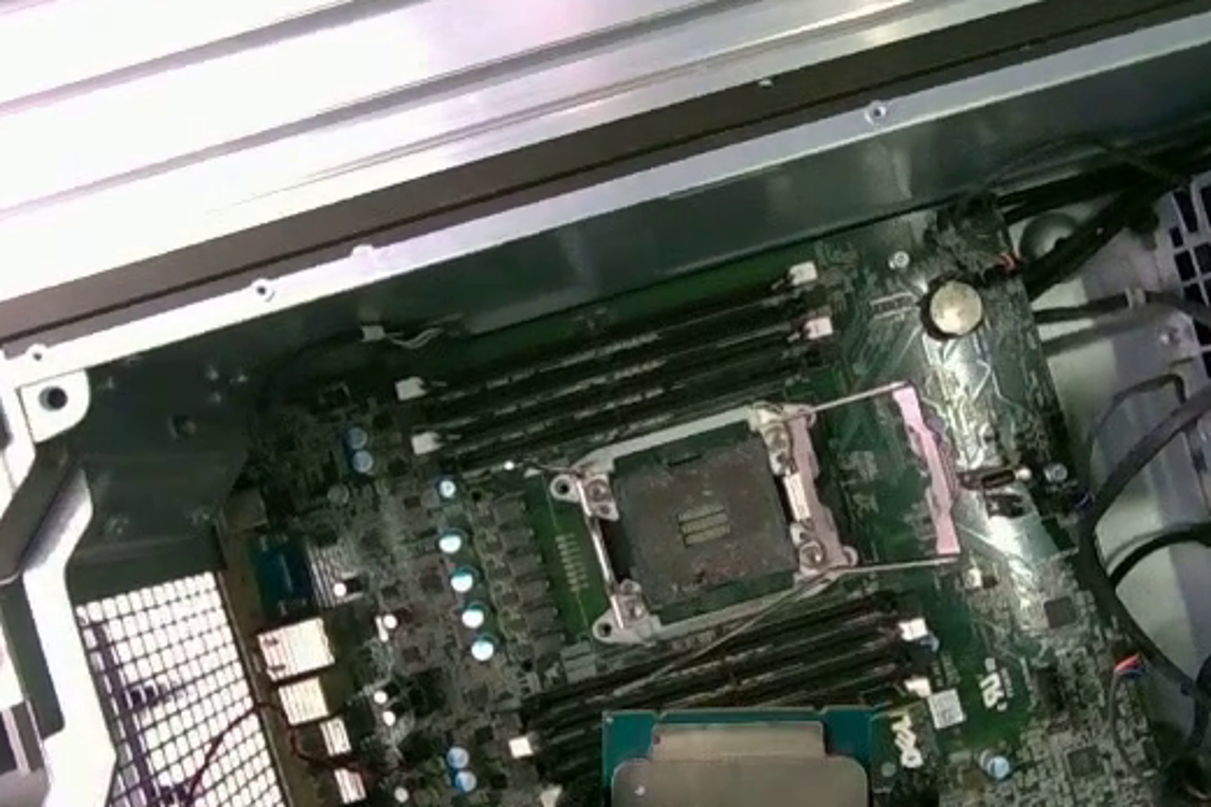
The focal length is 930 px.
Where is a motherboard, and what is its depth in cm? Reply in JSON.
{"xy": [772, 480], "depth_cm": 34.7}
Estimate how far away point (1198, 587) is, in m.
0.37
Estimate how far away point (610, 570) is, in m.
0.35
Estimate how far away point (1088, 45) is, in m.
0.20
